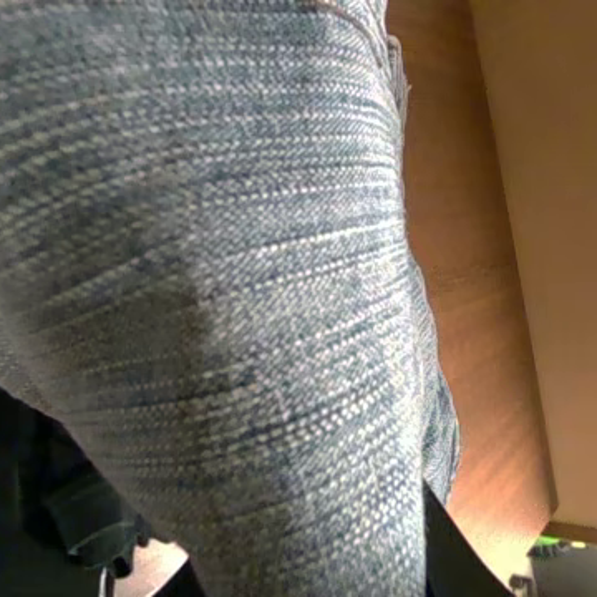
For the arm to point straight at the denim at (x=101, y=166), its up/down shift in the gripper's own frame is 5.9 cm up.
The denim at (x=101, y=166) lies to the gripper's left.
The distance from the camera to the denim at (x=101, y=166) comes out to 6.3 cm.
